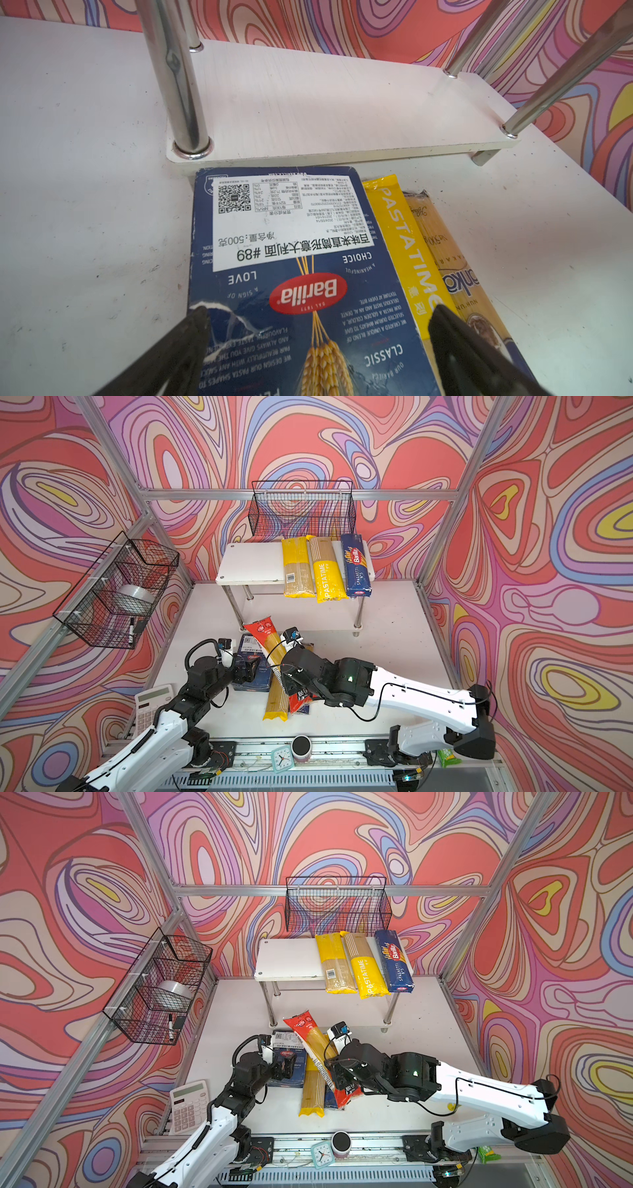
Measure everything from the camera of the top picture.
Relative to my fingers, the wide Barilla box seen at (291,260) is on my left.
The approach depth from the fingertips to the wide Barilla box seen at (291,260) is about 50 millimetres.
